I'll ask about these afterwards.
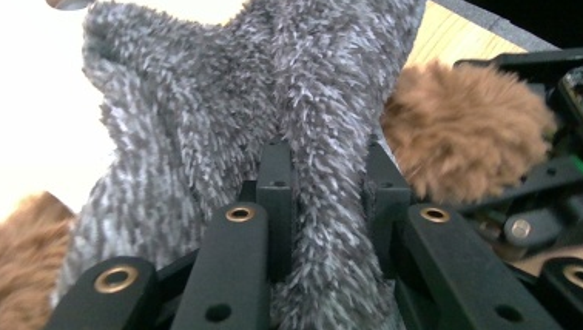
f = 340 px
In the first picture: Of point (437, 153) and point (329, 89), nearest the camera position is point (329, 89).
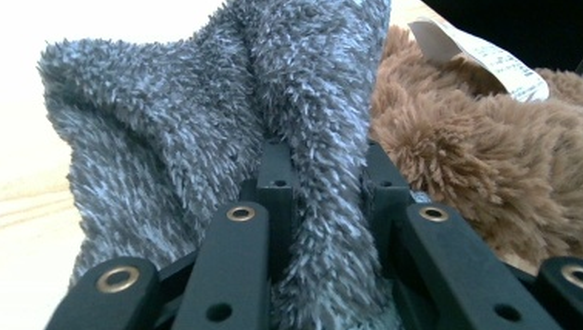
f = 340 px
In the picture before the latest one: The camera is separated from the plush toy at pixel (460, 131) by 12.0 cm.
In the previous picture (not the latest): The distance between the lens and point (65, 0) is 31.9 cm.
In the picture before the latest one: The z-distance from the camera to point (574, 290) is 5.5 cm.
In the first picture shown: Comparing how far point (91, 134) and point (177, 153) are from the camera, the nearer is point (177, 153).
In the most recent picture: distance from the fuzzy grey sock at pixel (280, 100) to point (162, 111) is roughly 4.0 cm
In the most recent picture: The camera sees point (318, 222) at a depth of 8.3 cm.
